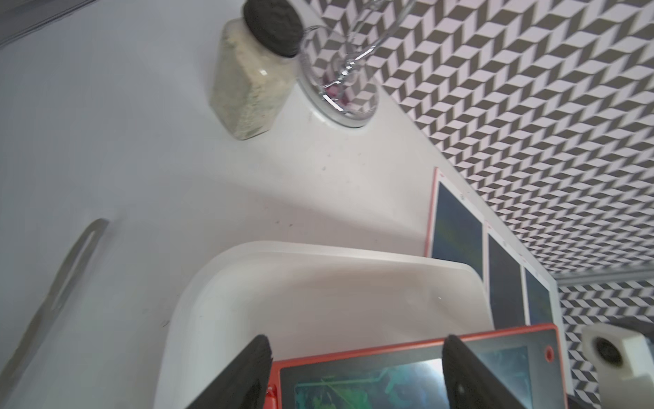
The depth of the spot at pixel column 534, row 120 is 40.2 centimetres.
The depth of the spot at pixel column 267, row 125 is 26.1 centimetres.
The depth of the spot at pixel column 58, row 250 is 15.8 centimetres.
